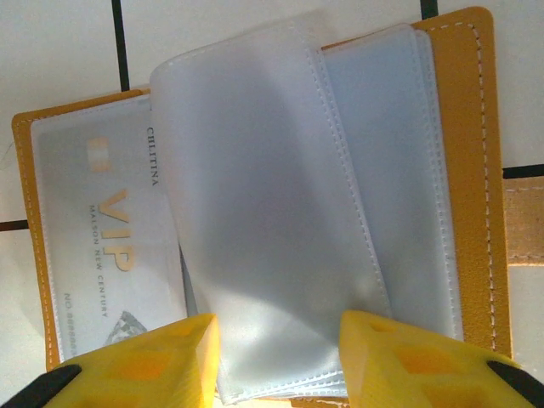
### How far does the camera sit from pixel <201, 298>? Tell me briefly.
In this image, the depth of pixel <201, 298> is roughly 3.8 inches.

### Which has the larger depth value, pixel <72, 116> or pixel <211, 325>? Tell me briefly.
Of pixel <72, 116> and pixel <211, 325>, the one with the larger depth is pixel <72, 116>.

### How far is pixel <501, 47> from me, looking through this camera? Tell me briefly.
The distance from the camera to pixel <501, 47> is 3.2 inches.

### What's the depth to pixel <424, 246>? Tell me briefly.
Pixel <424, 246> has a depth from the camera of 3.3 inches.

### From pixel <501, 47>, how far is pixel <201, 298>? Tell me briefly.
Going straight from pixel <501, 47> to pixel <201, 298> covers 4.0 inches.

### Say the depth of pixel <223, 53>. Tell me briefly.
Pixel <223, 53> has a depth from the camera of 3.4 inches.

### What's the camera's distance to pixel <338, 97>? Tell me briefly.
From the lens, pixel <338, 97> is about 3.4 inches away.

